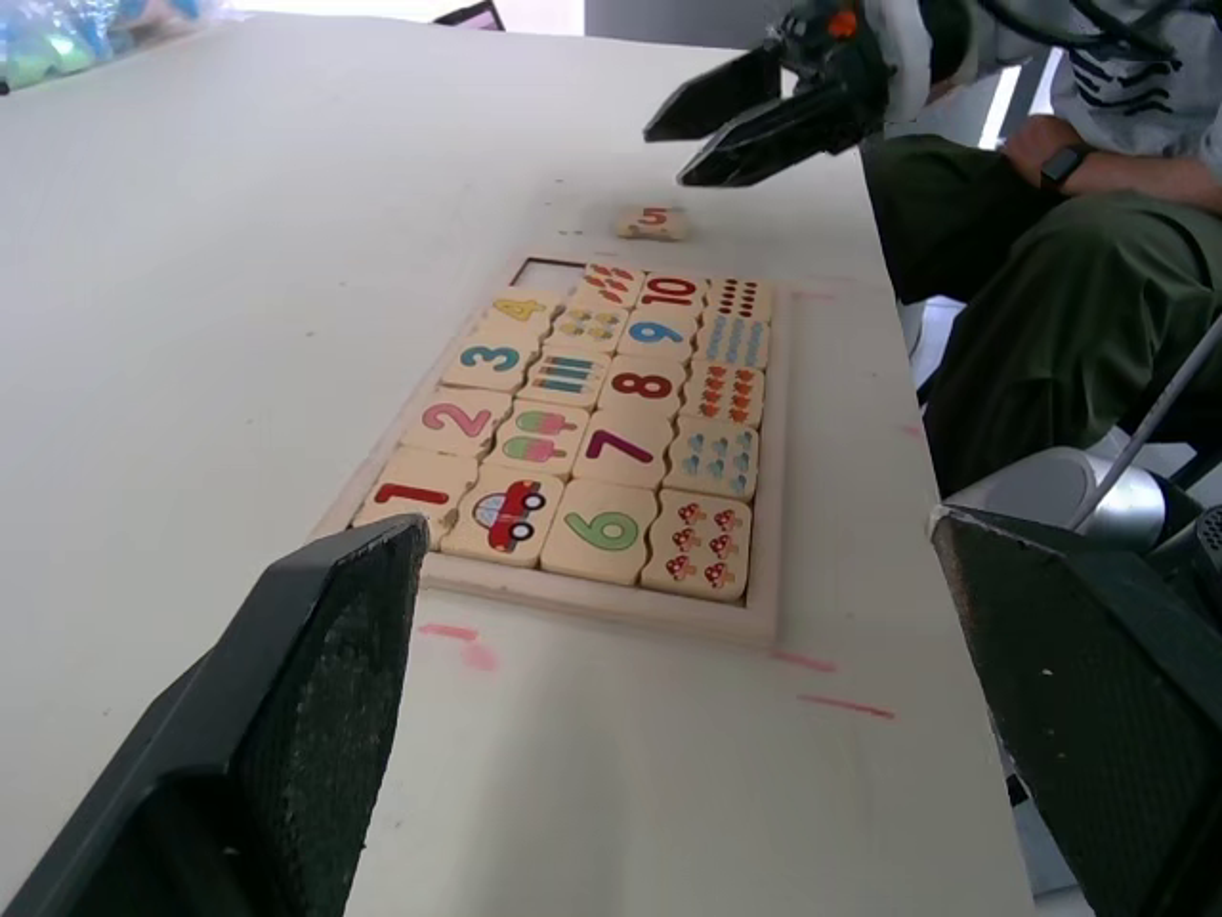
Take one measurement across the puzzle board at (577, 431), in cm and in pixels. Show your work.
Real size ≈ 12.8 cm
Opposite edges: (407, 403), (784, 466)
Size in the image = sqrt((784 - 407)^2 + (466 - 403)^2) = 382 px
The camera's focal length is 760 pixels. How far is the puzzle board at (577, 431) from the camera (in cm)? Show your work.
Distance from the camera = focal length * real size / size in the image = 760 * 12.8 / 382 = 25.5 cm
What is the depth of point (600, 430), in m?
0.251
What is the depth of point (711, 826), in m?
0.158
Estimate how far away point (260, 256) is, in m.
0.345
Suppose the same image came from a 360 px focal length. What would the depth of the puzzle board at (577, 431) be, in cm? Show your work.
Distance from the camera = focal length * real size / size in the image = 360 * 12.8 / 382 = 12.1 cm
